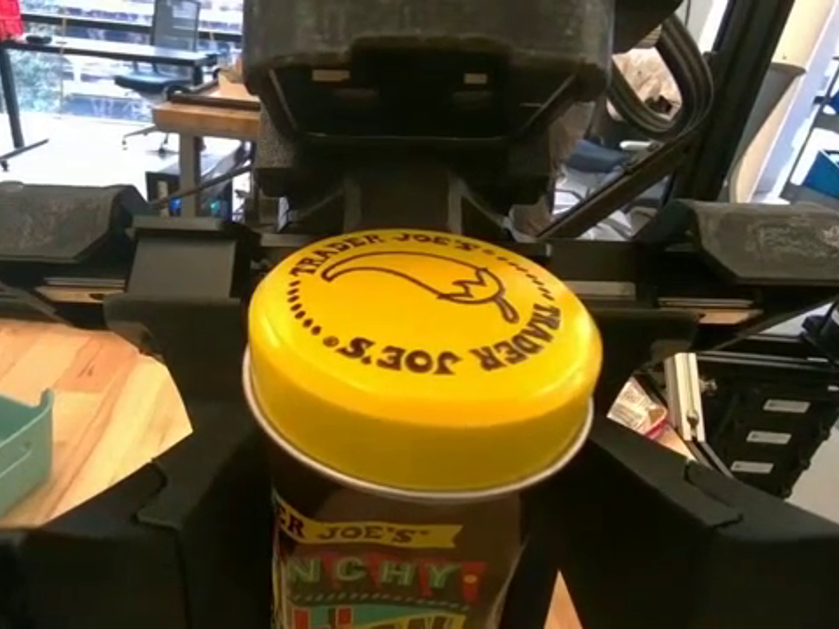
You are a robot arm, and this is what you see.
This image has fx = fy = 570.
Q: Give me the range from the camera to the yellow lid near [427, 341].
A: That's 6.9 centimetres.
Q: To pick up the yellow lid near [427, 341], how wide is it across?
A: 4.4 centimetres or so.
